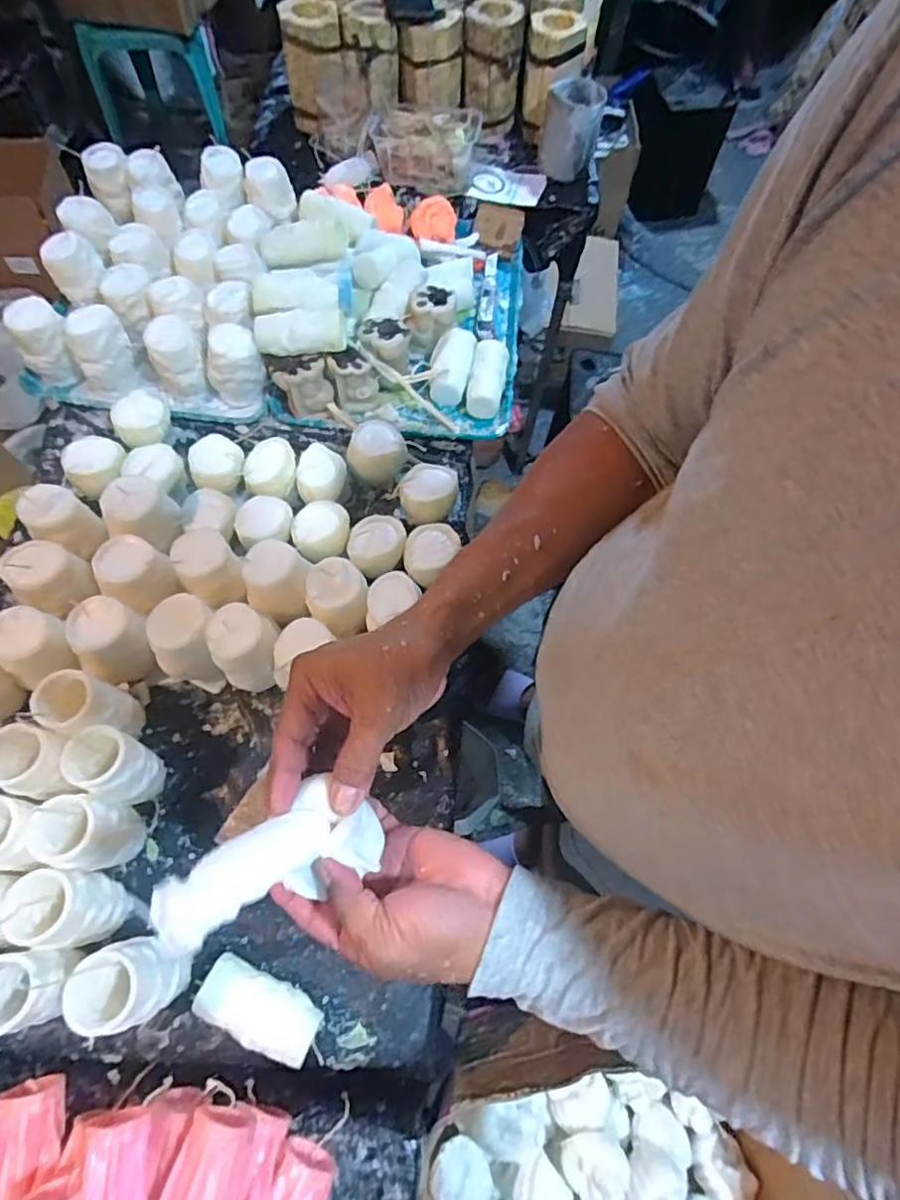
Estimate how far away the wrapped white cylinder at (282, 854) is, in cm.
33.4
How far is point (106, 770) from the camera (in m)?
0.58
